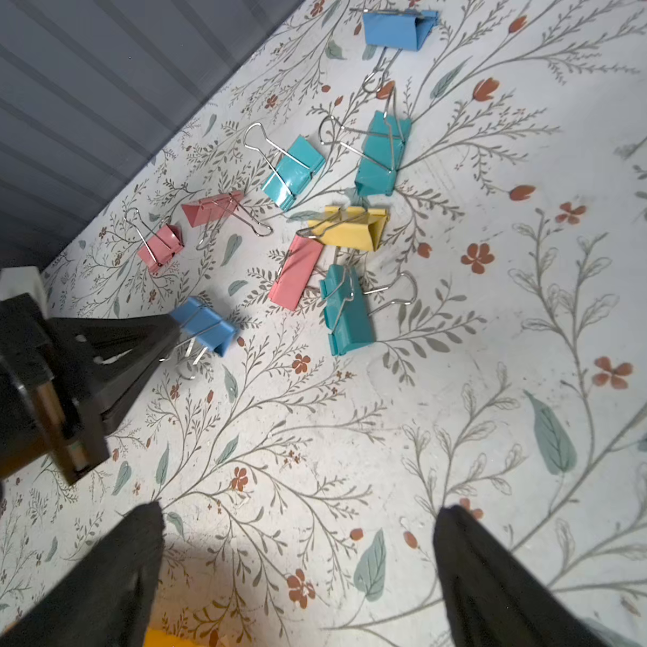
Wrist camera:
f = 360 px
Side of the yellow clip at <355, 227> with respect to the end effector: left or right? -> right
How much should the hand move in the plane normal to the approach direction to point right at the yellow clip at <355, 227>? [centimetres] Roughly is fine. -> Go 3cm right and 3cm up.
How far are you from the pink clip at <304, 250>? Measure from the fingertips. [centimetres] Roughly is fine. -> Around 20cm, I'd say.
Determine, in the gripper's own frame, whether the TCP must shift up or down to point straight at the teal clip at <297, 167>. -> It's up in the gripper's frame.
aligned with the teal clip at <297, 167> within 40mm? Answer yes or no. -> No
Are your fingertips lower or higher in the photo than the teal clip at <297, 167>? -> In the photo, the fingertips appear lower than the teal clip at <297, 167>.
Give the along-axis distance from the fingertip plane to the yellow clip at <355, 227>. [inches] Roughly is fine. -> 7in forward.
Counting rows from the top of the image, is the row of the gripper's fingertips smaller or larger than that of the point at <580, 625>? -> The row number is smaller for the gripper's fingertips.
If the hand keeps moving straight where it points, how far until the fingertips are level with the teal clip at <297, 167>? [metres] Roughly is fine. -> Around 0.25m forward.
